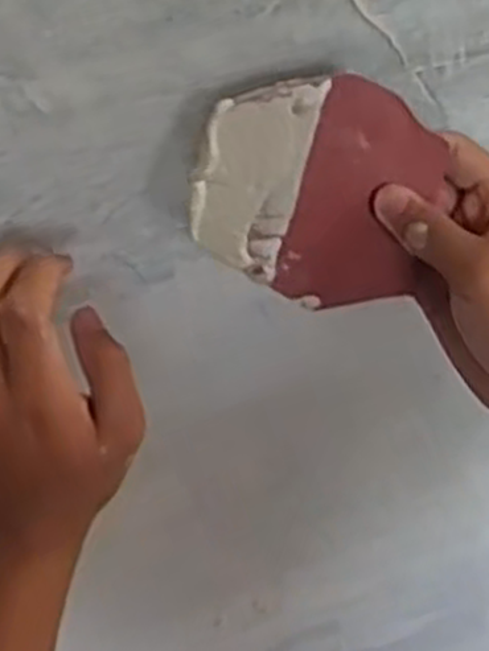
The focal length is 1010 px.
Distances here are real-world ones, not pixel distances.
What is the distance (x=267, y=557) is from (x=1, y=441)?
34.7 centimetres

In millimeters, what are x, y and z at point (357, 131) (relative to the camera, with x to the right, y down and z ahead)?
(47, -80, 411)

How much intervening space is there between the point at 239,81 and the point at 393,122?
0.068 m

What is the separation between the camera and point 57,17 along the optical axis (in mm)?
385

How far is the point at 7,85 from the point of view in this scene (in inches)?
15.86

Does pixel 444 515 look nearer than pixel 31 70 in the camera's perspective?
No

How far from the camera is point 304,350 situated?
554 millimetres

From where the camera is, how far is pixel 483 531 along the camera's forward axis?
2.511ft

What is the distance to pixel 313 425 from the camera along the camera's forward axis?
610mm

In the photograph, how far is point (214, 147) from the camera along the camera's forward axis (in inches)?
16.07

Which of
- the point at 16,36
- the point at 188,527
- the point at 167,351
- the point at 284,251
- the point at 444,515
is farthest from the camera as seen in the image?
the point at 444,515

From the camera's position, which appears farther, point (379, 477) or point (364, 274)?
point (379, 477)

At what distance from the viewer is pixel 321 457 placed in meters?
0.641

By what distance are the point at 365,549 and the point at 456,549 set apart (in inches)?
2.90

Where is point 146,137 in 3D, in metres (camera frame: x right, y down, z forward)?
(-0.043, -0.082, 0.438)

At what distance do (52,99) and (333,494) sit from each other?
37.3 centimetres

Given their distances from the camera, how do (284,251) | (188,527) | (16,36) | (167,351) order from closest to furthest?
(16,36) < (284,251) < (167,351) < (188,527)

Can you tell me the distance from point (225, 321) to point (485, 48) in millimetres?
195

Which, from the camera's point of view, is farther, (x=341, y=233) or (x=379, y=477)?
(x=379, y=477)

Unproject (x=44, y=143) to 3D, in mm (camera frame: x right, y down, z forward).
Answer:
(-84, -77, 427)

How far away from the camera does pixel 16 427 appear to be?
431 millimetres

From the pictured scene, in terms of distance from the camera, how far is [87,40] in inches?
15.55

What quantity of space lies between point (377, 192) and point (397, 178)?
0.012 m
